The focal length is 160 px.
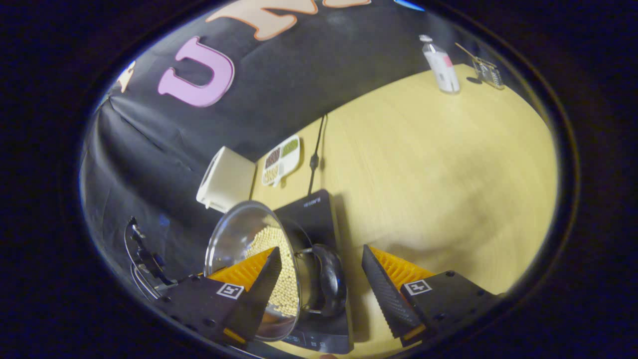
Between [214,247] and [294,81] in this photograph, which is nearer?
[214,247]

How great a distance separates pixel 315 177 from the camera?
1.210 feet

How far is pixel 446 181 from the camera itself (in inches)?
7.52

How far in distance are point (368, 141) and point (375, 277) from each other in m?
0.303

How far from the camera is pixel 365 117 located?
374 mm

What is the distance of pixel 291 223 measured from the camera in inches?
10.10

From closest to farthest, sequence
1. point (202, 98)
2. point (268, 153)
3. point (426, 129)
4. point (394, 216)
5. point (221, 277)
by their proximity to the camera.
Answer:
1. point (221, 277)
2. point (394, 216)
3. point (426, 129)
4. point (202, 98)
5. point (268, 153)

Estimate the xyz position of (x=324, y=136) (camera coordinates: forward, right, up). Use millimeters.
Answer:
(432, 14, 149)

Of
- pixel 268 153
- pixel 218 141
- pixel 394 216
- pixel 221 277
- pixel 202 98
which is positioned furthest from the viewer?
pixel 268 153

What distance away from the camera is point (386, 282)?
0.078 meters

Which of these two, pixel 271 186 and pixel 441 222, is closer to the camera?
pixel 441 222

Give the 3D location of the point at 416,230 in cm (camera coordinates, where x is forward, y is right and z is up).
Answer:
(19.0, 13.8, -7.5)

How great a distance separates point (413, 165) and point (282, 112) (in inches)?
15.13

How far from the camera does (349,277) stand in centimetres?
21.0

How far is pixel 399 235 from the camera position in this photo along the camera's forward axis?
201mm

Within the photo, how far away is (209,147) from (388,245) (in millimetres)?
627

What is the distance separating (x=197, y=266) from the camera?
575mm

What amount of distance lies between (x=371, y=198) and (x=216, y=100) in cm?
52.5

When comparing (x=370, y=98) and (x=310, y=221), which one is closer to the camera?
(x=310, y=221)

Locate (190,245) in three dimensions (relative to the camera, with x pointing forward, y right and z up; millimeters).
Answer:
(609, -716, -387)

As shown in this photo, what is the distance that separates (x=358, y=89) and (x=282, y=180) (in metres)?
0.385

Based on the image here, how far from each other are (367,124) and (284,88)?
24.6 centimetres

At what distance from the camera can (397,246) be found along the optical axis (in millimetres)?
196
